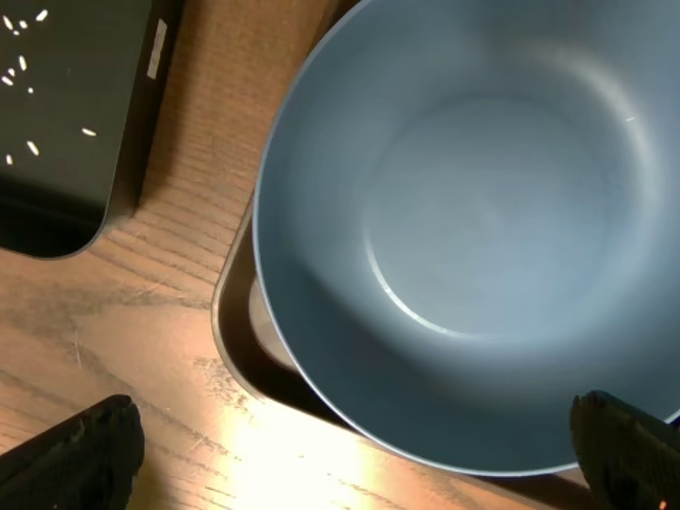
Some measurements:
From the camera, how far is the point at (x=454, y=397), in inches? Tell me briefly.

Approximately 8.3 in.

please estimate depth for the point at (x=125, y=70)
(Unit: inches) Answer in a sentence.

The depth is 8.2 in.

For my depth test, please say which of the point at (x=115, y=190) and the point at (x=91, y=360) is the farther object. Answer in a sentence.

The point at (x=91, y=360) is further.

